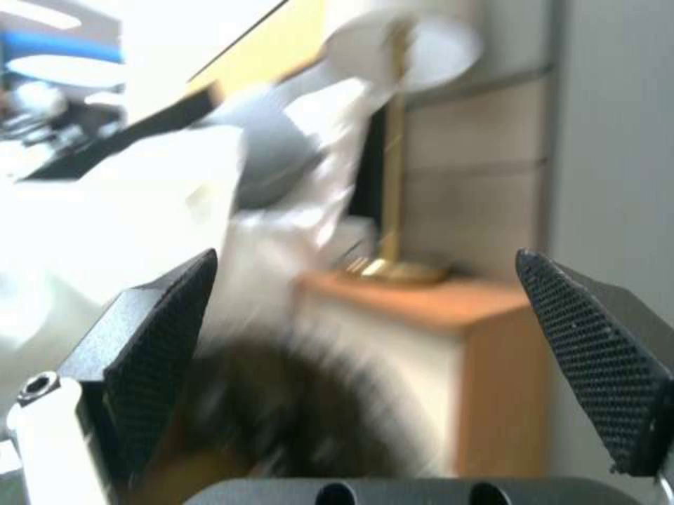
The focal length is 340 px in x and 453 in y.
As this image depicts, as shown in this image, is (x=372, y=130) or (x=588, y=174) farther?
(x=372, y=130)

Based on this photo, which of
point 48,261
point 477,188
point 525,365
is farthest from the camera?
point 477,188

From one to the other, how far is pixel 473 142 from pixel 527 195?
0.141 m

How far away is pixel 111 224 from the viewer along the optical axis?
0.430 metres

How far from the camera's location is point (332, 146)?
79.1 cm

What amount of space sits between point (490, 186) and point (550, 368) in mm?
283

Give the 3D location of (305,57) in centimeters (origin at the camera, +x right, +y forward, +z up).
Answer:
(-11.0, 115.1, 48.7)

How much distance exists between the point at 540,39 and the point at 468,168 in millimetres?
214

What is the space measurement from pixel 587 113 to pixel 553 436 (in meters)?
0.443

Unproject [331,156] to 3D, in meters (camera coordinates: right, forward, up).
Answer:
(-0.017, 0.787, 0.162)

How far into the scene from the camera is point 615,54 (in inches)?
21.19

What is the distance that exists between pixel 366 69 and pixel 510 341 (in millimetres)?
497

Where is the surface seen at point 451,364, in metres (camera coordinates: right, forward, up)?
(0.139, 0.421, -0.105)

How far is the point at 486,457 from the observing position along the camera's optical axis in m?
0.468

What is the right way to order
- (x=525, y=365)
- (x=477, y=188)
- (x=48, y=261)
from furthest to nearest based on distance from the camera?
(x=477, y=188)
(x=525, y=365)
(x=48, y=261)

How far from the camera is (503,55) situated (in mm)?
671

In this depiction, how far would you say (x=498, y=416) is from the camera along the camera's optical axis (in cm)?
48.0

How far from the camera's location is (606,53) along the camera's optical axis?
1.789 feet

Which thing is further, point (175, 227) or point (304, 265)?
point (304, 265)

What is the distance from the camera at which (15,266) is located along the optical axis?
378 mm

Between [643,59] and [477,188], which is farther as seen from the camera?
[477,188]

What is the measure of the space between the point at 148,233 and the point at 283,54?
96.6cm

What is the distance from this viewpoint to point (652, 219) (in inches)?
20.31
